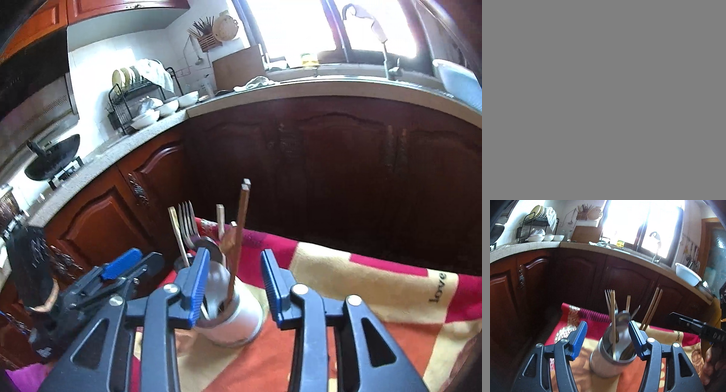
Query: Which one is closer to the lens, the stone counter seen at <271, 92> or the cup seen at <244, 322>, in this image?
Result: The cup
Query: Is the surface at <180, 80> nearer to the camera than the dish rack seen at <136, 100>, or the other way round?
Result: The dish rack seen at <136, 100>
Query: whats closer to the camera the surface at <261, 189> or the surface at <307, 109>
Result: The surface at <307, 109>
